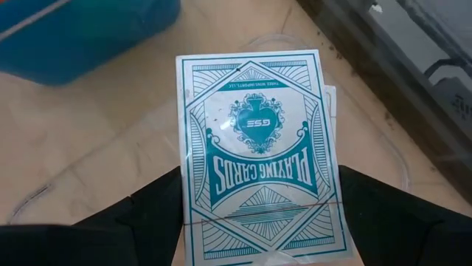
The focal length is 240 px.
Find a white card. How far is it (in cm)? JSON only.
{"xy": [262, 207], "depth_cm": 9.1}
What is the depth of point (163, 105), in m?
0.158
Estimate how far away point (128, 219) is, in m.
0.060
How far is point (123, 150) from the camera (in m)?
0.150
